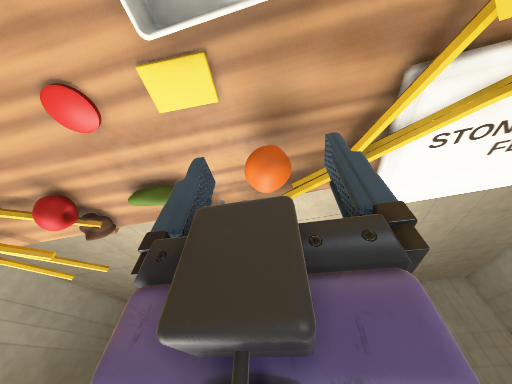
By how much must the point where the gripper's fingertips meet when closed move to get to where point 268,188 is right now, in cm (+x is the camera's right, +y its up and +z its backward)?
(1.1, -2.1, -12.1)

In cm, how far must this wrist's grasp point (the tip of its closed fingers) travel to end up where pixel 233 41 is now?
17.9

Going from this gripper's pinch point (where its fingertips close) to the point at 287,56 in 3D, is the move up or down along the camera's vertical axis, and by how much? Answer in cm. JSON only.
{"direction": "up", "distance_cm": 14.9}

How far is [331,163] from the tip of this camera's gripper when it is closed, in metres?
0.052

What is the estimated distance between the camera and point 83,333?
310.9cm

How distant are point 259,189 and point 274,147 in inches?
2.55

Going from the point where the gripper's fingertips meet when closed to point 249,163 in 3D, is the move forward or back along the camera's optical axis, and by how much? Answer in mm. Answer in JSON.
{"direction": "forward", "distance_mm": 109}

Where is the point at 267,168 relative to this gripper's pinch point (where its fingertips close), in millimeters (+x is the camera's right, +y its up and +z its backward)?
(8, 6, -98)

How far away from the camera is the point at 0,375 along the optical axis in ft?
7.288

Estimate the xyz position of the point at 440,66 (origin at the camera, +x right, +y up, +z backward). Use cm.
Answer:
(22.0, 14.9, -22.5)

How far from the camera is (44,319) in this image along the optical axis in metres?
2.682

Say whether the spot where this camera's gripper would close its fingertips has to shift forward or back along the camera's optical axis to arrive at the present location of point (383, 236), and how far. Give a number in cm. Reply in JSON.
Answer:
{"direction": "back", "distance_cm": 9.3}

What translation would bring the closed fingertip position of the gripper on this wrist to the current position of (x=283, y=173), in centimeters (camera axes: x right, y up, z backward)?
(3.2, 0.0, -11.0)

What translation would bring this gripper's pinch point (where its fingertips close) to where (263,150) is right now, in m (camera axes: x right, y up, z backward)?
(0.003, 0.031, -0.104)

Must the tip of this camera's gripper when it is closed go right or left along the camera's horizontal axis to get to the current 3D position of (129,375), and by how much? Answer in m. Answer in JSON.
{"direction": "left", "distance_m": 0.040}

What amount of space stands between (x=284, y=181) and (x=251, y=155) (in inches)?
2.44

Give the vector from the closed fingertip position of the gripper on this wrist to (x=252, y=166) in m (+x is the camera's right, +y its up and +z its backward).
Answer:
(-0.012, 0.009, -0.106)

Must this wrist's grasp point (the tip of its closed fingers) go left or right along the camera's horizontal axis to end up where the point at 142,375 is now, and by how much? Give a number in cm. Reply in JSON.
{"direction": "left", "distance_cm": 3.7}

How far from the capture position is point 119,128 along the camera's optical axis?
30.6cm

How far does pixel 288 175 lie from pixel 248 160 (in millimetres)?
63
